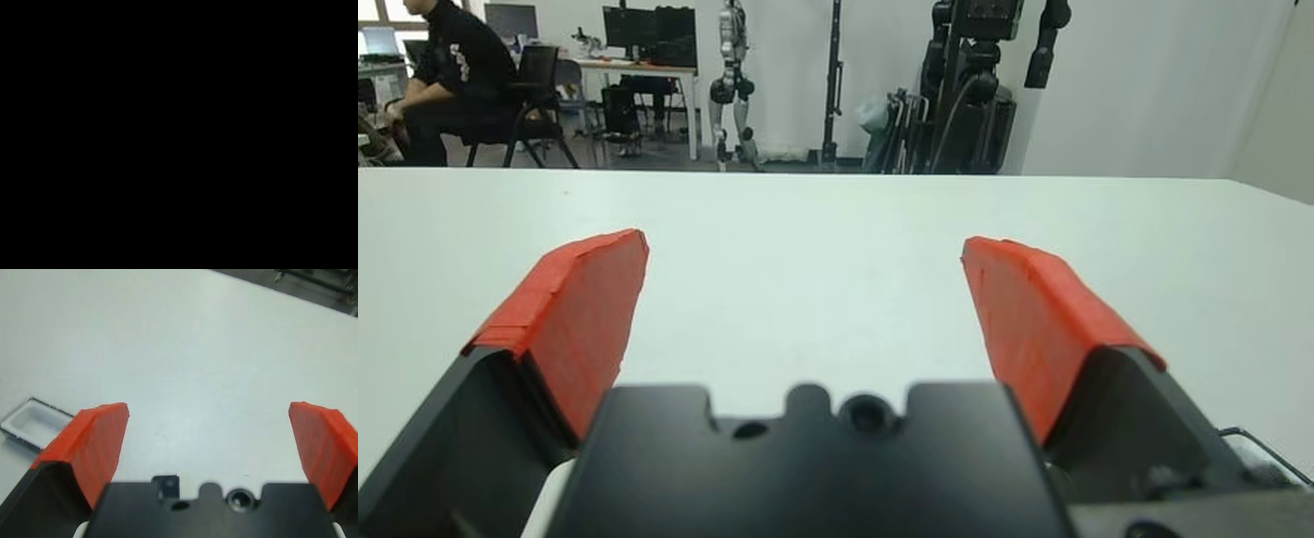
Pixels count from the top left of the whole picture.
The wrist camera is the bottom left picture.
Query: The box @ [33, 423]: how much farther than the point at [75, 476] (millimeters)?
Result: approximately 205 millimeters
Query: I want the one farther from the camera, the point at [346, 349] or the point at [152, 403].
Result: the point at [346, 349]
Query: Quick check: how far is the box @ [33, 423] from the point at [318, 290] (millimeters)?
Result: approximately 2885 millimeters
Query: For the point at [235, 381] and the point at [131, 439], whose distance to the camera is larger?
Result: the point at [235, 381]
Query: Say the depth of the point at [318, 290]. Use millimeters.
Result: approximately 2351 millimeters
